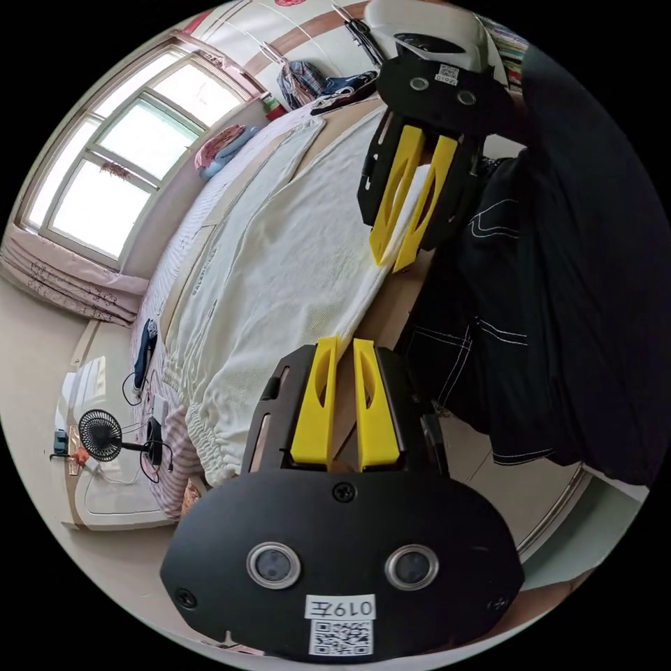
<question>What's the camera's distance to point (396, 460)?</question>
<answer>6.1 centimeters</answer>
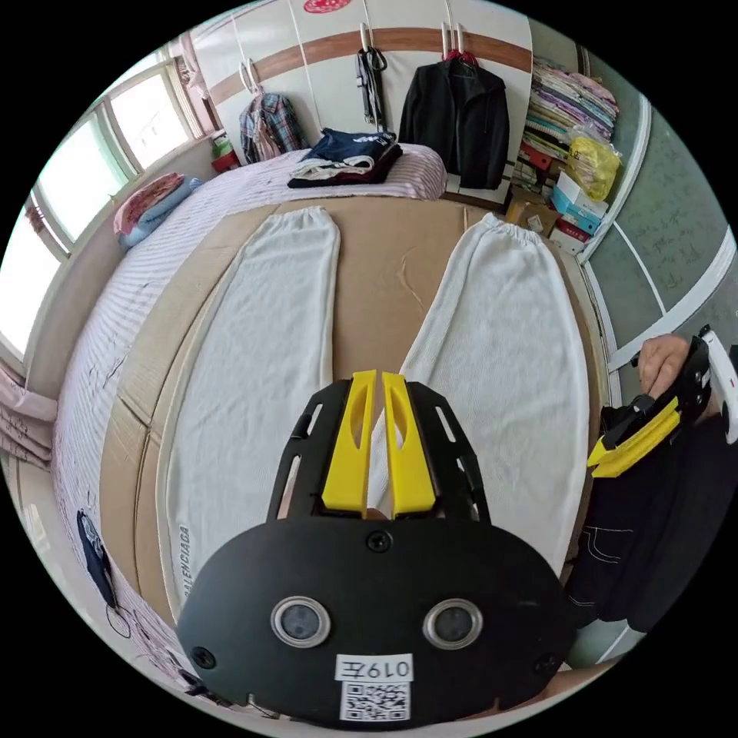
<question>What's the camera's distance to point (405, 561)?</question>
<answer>4.2 centimeters</answer>
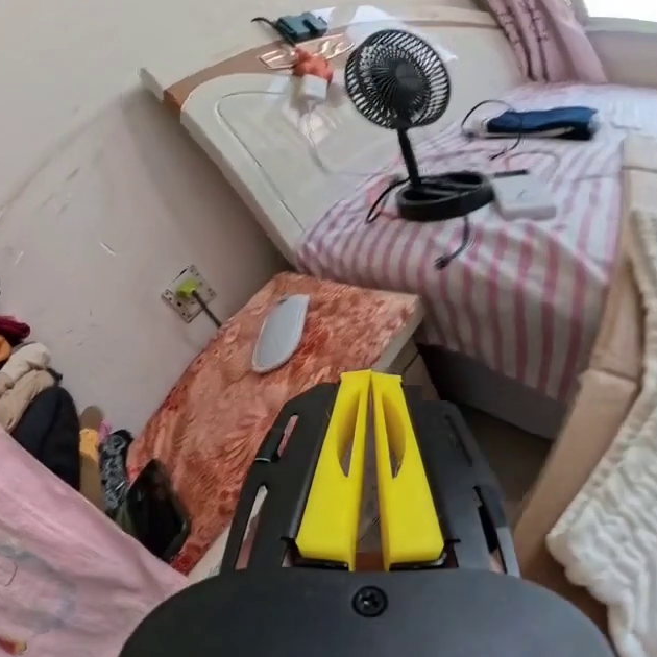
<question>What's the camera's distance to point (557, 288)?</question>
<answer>35.8 centimeters</answer>
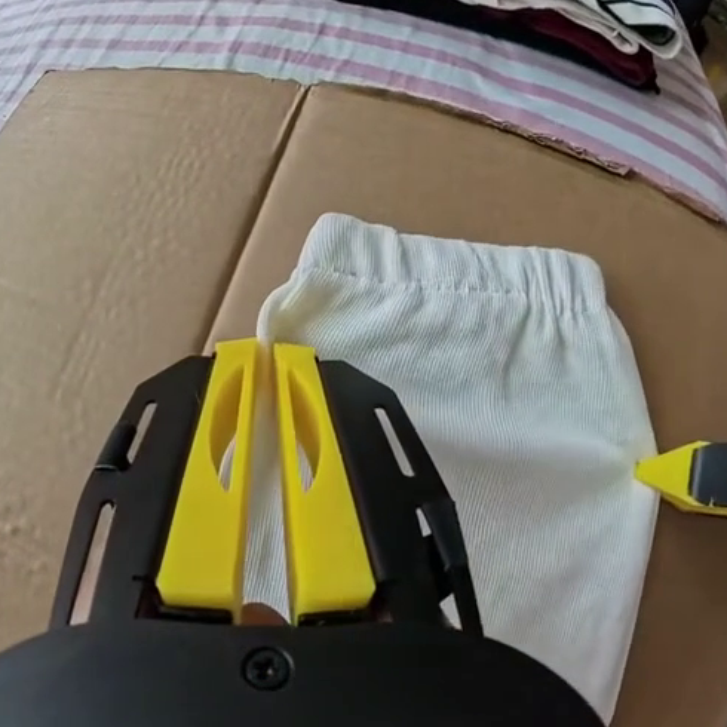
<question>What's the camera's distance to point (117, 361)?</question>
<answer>23.2 centimeters</answer>
